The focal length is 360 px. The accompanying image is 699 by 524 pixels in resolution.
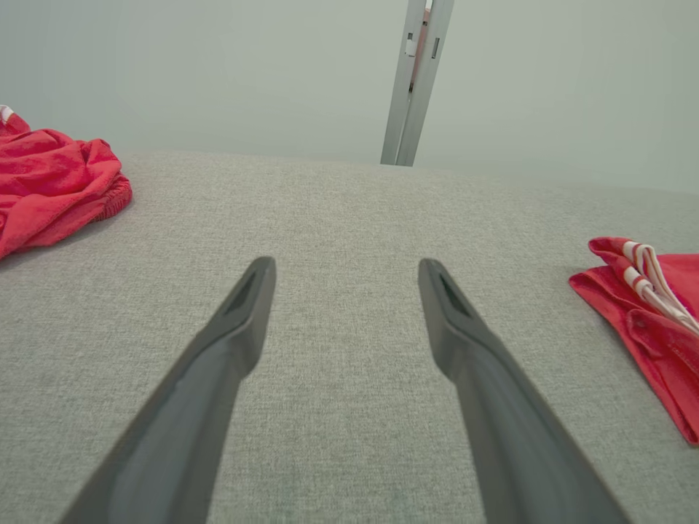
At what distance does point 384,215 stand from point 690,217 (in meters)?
0.42

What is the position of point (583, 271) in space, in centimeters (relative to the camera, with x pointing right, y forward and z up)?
(19.9, 30.6, -0.7)

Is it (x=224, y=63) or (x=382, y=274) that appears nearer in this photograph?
(x=382, y=274)

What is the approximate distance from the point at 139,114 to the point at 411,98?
1.781ft

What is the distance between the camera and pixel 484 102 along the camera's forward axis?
2.361ft

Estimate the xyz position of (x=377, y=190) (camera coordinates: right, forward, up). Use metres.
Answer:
(0.031, 0.384, 0.079)

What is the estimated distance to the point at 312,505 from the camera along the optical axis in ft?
0.52

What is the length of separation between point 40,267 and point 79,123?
608 millimetres

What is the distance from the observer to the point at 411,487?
0.556 feet

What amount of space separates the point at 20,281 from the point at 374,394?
0.24 metres

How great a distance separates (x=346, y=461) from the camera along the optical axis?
0.17 meters

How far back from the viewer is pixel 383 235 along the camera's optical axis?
0.31 metres

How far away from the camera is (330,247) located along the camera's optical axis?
289 millimetres

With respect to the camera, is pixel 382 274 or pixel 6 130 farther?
pixel 6 130

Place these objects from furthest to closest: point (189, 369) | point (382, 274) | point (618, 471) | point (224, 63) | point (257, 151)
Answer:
1. point (257, 151)
2. point (224, 63)
3. point (382, 274)
4. point (618, 471)
5. point (189, 369)

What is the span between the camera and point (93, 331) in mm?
202

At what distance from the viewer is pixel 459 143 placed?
2.523 ft

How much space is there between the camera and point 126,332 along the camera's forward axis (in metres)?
0.20

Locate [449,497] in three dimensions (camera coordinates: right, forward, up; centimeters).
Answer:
(4.7, 16.9, -11.1)

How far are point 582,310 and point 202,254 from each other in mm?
287

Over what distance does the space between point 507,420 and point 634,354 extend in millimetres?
237

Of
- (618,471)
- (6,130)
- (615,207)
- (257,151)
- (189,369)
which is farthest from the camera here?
(257,151)

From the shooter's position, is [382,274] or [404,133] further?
[404,133]
